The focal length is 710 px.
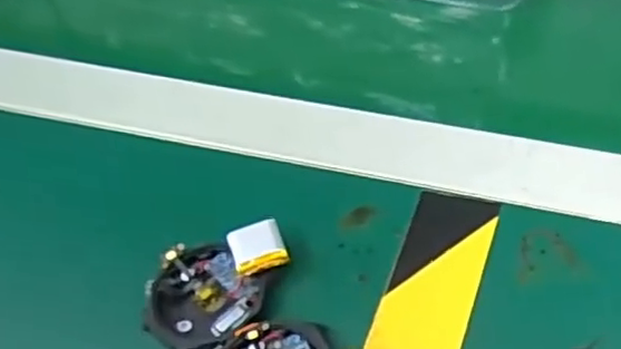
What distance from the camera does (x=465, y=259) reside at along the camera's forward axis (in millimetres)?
315

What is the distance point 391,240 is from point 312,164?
0.07 m

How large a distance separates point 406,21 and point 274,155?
162 millimetres

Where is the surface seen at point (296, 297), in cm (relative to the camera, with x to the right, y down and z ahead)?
(-0.5, 5.4, 31.9)

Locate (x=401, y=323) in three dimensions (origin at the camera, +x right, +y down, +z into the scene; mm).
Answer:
(39, 65, 304)

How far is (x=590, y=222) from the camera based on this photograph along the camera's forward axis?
310 mm

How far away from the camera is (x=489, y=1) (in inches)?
17.38

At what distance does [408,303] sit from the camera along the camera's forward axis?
12.18 inches

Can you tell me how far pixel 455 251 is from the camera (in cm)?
31.9

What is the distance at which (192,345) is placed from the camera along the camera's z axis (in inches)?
12.31

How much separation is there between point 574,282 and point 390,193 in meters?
0.10

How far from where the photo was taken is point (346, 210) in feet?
1.14

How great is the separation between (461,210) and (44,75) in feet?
0.86

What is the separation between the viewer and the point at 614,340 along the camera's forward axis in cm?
27.2

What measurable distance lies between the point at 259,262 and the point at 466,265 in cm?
9.1

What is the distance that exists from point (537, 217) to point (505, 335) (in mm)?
62

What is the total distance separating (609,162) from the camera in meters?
0.33

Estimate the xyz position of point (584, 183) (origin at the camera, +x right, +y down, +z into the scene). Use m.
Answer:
(0.130, 0.003, 0.324)
